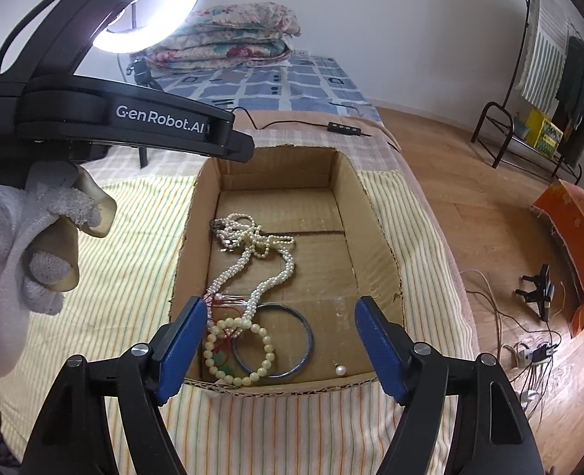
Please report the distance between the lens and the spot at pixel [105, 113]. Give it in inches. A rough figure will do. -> 2 inches
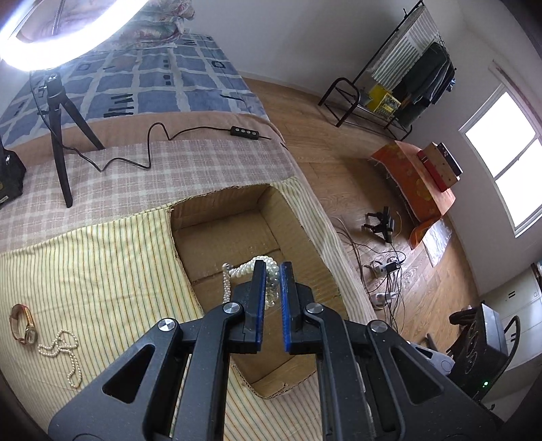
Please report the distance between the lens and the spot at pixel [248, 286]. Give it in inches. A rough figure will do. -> 4 inches
